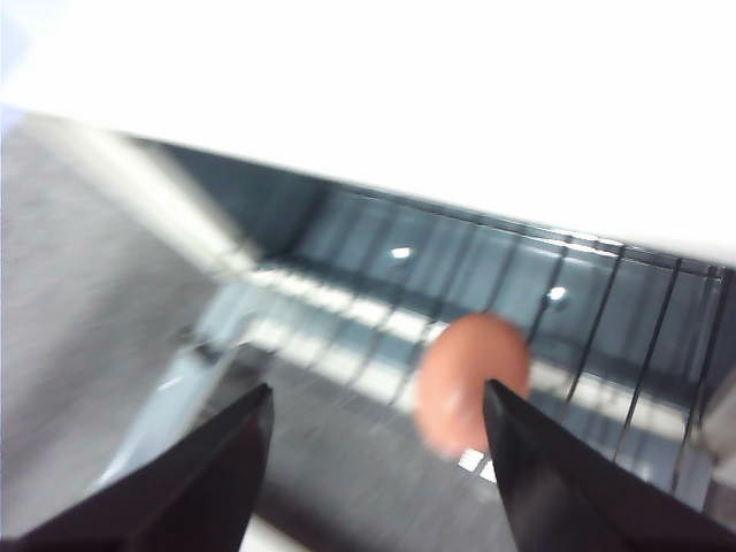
Along the camera's viewing axis, the egg seen at (472, 383) is 8in out.
The photo places the point at (110, 378) at a depth of 15in.
The photo places the point at (521, 265) at a depth of 12in.
From the viewpoint of this photo, the point at (657, 292) is 11in away.
Seen from the camera, of the point at (189, 20) and the point at (398, 319) the further one is the point at (398, 319).
The point at (251, 498) and the point at (335, 110) differ in depth, and the closer of them is the point at (251, 498).
